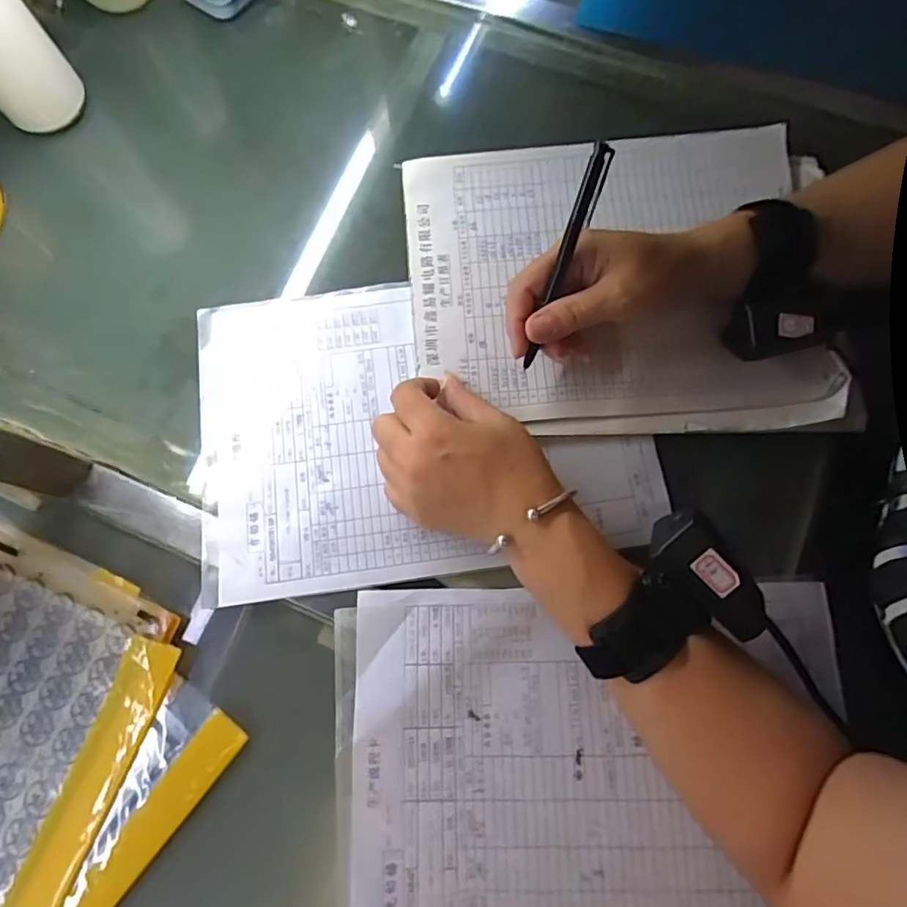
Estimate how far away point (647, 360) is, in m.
0.408
